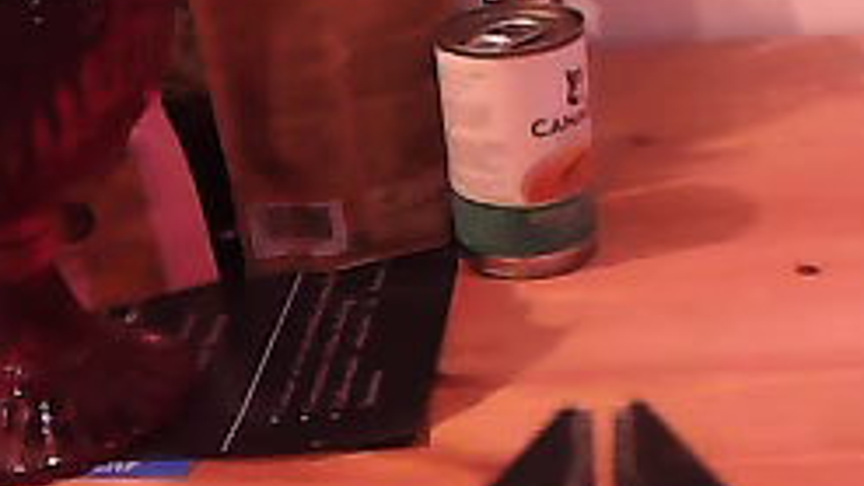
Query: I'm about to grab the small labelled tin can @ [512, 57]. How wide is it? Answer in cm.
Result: 5.0
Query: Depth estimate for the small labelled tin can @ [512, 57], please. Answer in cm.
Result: 52.5
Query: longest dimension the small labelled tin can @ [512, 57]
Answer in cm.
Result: 9.5
